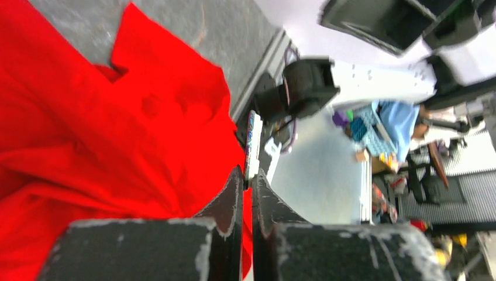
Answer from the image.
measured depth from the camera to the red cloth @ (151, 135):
235 millimeters.
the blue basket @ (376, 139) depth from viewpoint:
852 millimeters.
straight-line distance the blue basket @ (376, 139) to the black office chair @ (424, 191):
3187 millimeters.
